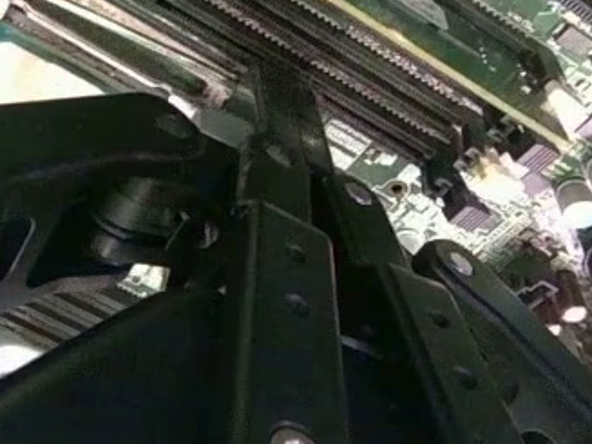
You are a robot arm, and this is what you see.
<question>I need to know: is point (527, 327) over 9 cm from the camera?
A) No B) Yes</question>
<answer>B)</answer>
